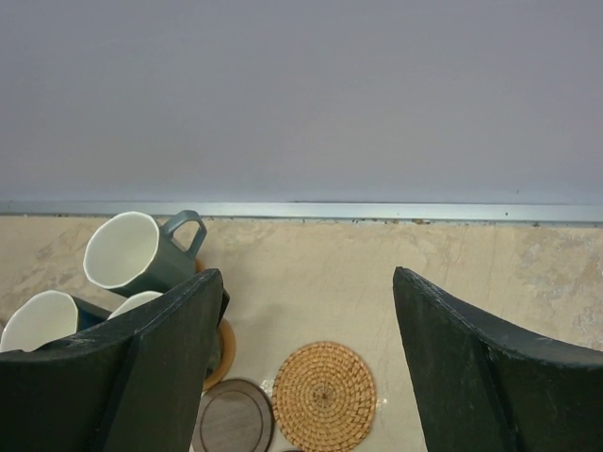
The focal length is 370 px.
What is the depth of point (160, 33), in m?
0.294
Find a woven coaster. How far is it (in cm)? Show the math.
Location: (323, 391)
Edge pixels: (272, 396), (375, 396)
Size in pixels = 375 − 272 = 103 px
Physical size ≈ 10.6 cm
Distance from the camera = focal length × physical size / size in pixels = 370 × 10.6 / 103 = 38.1 cm
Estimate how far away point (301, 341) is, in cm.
40.9
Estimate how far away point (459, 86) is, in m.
0.303
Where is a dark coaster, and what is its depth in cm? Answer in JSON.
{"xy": [236, 418], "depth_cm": 38.3}
